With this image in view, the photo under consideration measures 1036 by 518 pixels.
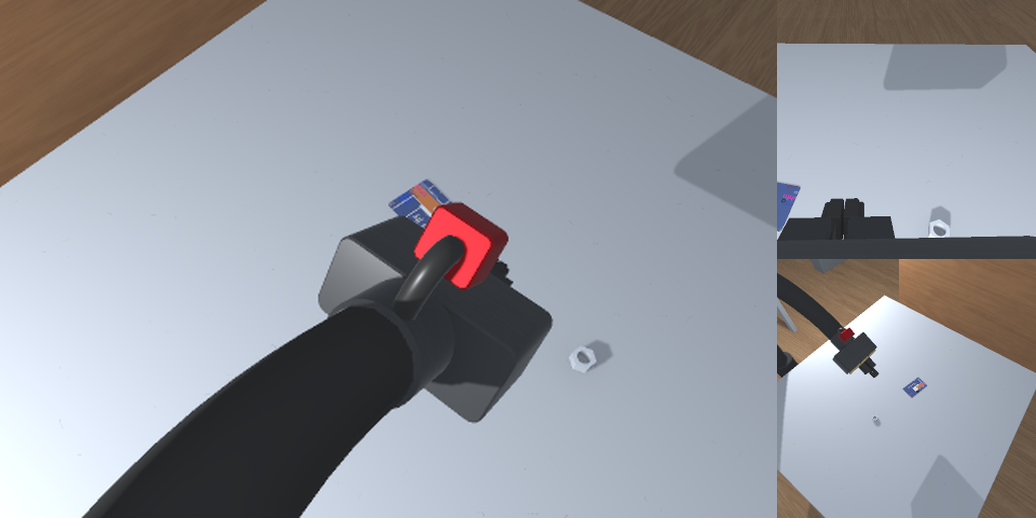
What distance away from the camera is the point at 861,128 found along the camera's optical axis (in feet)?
1.238

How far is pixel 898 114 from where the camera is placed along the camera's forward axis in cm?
41.1

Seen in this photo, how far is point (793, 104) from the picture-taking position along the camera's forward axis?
398mm

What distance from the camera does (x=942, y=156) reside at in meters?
0.358

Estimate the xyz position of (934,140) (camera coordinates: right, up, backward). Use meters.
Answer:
(0.037, -0.014, -0.379)

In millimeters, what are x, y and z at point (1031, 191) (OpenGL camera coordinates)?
(143, -71, -338)

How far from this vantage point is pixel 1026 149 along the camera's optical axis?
0.389 metres

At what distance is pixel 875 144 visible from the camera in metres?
0.358

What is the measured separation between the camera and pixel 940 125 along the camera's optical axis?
0.404 metres

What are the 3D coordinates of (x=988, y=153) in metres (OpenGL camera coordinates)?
(0.107, -0.031, -0.374)

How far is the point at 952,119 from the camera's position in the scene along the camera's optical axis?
0.417 metres

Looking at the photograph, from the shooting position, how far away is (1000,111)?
1.465 feet
